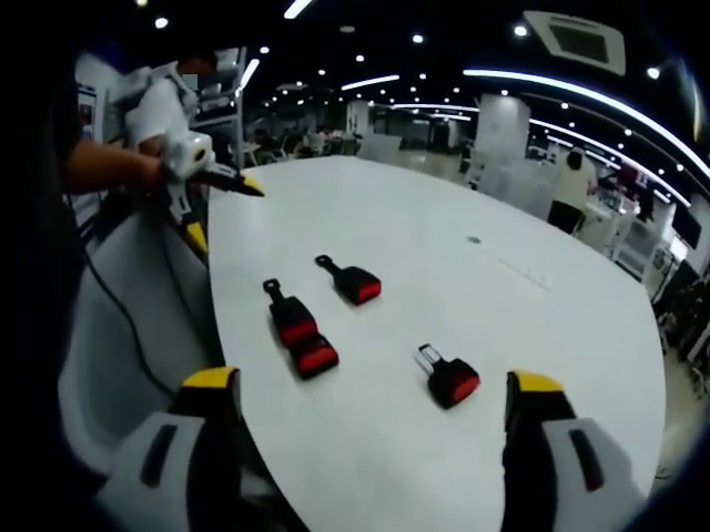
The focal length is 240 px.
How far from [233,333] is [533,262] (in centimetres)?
67.7

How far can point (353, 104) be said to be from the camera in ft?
16.779

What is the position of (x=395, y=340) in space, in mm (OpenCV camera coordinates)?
(44, 92, 299)

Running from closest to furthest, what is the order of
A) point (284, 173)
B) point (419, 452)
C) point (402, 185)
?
point (419, 452) → point (402, 185) → point (284, 173)

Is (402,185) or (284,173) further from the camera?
(284,173)

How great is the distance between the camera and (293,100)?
4.687m

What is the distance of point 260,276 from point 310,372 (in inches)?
9.16

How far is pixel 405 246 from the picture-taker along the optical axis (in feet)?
1.706

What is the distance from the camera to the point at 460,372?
224 mm

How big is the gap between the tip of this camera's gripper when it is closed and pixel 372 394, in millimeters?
131

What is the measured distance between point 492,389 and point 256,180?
129.9cm

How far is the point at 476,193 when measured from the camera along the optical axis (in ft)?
3.454

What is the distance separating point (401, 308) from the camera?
13.83 inches

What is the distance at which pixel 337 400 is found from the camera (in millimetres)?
225

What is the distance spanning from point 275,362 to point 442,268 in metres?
0.347

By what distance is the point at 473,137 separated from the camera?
14.602 feet

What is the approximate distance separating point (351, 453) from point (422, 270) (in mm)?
342

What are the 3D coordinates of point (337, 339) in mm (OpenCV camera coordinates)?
(-32, 90, 298)

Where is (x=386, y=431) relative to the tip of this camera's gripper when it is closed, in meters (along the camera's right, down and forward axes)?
(0.020, 0.100, 0.071)

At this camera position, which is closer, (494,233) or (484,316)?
(484,316)

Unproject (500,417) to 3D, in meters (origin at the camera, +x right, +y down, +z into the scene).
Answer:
(0.160, 0.169, 0.197)

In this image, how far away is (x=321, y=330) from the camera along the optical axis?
30.9 centimetres

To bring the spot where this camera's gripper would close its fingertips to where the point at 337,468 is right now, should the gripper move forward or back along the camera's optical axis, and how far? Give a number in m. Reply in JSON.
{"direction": "forward", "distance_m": 0.035}

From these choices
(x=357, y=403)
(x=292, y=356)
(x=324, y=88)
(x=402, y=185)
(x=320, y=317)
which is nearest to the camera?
(x=357, y=403)

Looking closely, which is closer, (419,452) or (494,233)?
(419,452)

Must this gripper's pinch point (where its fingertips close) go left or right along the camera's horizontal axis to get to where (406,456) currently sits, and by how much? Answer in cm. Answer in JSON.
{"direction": "right", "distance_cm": 3.9}

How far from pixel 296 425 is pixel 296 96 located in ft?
21.923
